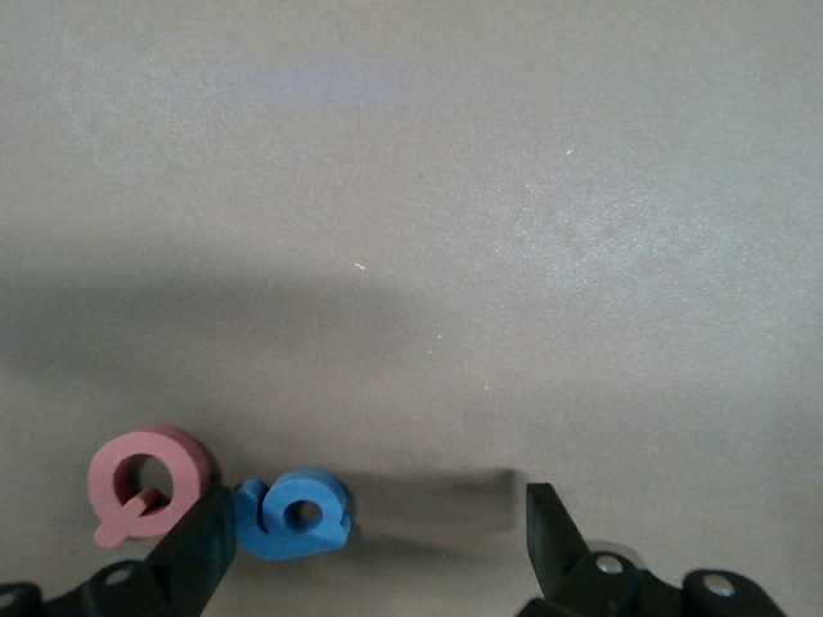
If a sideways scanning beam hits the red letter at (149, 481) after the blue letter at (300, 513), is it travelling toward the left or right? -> Left.
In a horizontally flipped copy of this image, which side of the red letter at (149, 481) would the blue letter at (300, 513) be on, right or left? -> Left.
